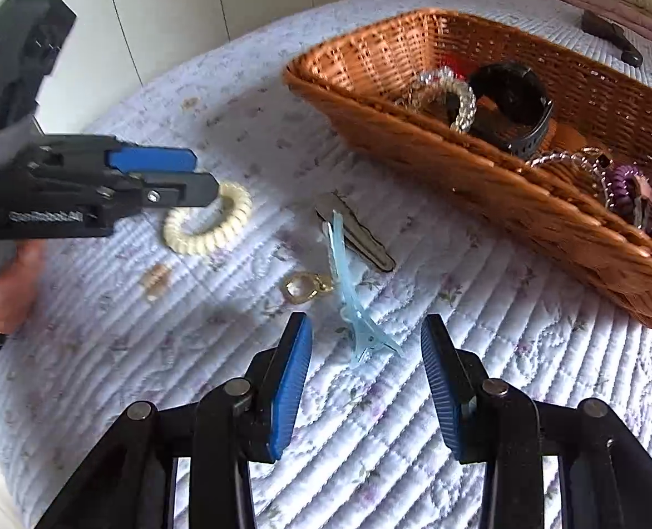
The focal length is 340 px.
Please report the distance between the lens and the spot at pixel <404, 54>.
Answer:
It's about 0.223 metres away.
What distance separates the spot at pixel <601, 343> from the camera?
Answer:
Looks like 0.121 metres.
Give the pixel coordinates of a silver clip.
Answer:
<355, 236>
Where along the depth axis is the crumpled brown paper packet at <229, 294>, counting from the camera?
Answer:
I can't answer that: there isn't a crumpled brown paper packet in the photo.
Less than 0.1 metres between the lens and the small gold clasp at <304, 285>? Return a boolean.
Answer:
False
